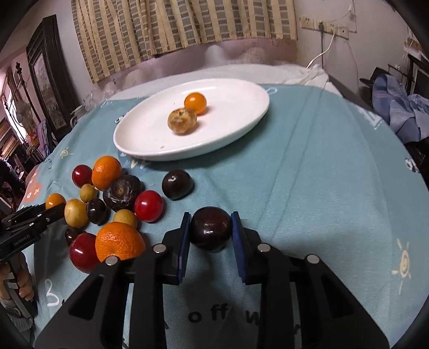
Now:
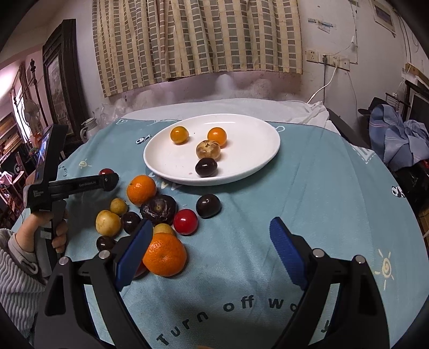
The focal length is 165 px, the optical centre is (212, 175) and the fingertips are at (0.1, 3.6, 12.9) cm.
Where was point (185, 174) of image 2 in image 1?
[156, 149]
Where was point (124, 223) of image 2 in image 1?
[88, 211]
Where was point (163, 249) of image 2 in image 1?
[113, 243]
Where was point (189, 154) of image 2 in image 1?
[165, 126]
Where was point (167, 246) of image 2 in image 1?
[117, 240]
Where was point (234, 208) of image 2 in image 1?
[210, 185]
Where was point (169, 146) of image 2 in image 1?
[145, 121]
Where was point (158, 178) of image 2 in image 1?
[129, 157]
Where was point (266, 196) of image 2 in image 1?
[253, 167]
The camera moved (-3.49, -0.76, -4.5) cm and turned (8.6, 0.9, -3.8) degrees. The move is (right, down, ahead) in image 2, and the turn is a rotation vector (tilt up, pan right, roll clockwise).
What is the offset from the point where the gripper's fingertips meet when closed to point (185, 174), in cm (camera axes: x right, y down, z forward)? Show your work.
Same point in image 1: (156, 149)
Lens distortion: too large to triangulate
Depth by eye ≈ 26.4 cm
Right of the camera = (x − centre x) × depth / focal length = (185 − 212) × 26.4 / 165 = -4.3 cm
Down from the camera = (y − centre y) × depth / focal length = (174 − 175) × 26.4 / 165 = -0.2 cm
Offset = (right, down, depth) − fingertips = (-4.3, -0.2, 26.4) − (0.1, 3.6, 12.9) = (-4.4, -3.8, 13.5) cm
Between the fingers? no
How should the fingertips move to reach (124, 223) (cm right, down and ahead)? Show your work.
Same point in image 1: (88, 211)
Lens distortion: too large to triangulate
Depth by eye ≈ 18.2 cm
Right of the camera ≈ -11.2 cm
Down from the camera ≈ 6.1 cm
Offset = (right, down, depth) − fingertips = (-11.2, 6.1, 18.2) − (0.1, 3.6, 12.9) = (-11.3, 2.5, 5.3) cm
Between the fingers? no
